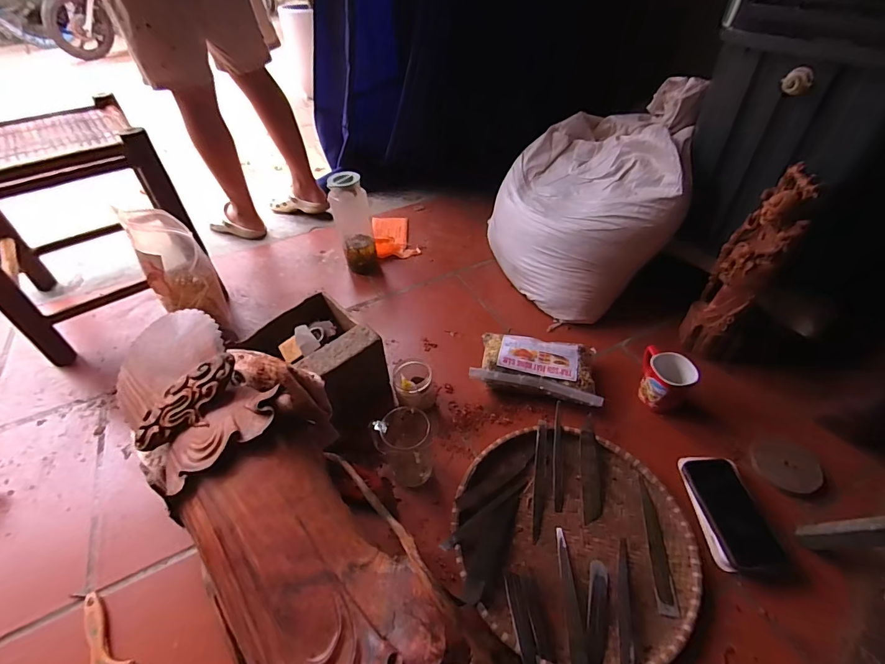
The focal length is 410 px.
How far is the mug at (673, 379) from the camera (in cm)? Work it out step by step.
Edges: (654, 346), (654, 411)
True size ≈ 11.9 cm
Apparent size = 411 - 346 = 65 px
Distance from the camera = focal length · true size / apparent size = 410 · 11.9 / 65 = 75.1 cm
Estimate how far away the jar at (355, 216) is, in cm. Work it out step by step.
Edges: (340, 171), (366, 274)
True size ≈ 26.7 cm
Apparent size = √((366 - 340)² + (274 - 171)²) = 106 px
Distance from the camera = focal length · true size / apparent size = 410 · 26.7 / 106 = 103.3 cm
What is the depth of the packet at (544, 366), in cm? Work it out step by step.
Edges: (469, 369), (603, 400)
True size ≈ 26.8 cm
Apparent size = √((603 - 469)² + (400 - 369)²) = 138 px
Distance from the camera = focal length · true size / apparent size = 410 · 26.8 / 138 = 79.6 cm
